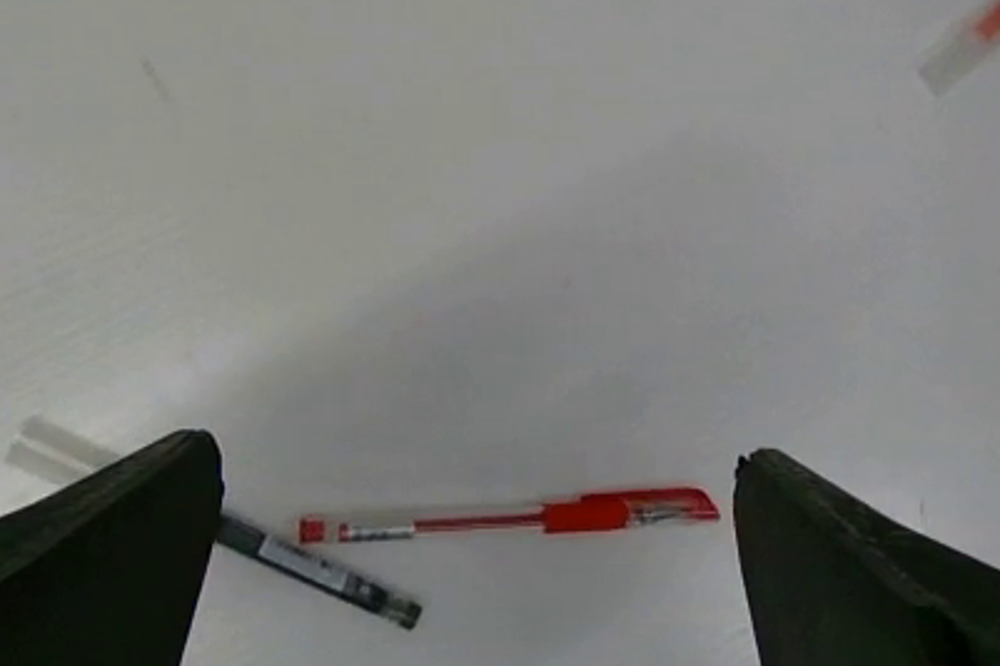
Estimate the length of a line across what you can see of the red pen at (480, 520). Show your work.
Actual span ≈ 14.8 cm
Edges: (297, 535), (713, 503)
Span in the image = √((713 − 297)² + (535 − 503)²) = 417 px
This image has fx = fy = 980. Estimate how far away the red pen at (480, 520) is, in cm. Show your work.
Depth = focal length × actual span ÷ span in the image = 980 × 14.8 ÷ 417 = 34.8 cm
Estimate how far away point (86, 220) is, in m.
0.318
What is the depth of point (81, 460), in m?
0.312
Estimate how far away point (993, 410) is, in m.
0.395
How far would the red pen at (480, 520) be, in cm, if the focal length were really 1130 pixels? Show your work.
Depth = focal length × actual span ÷ span in the image = 1130 × 14.8 ÷ 417 = 40.1 cm
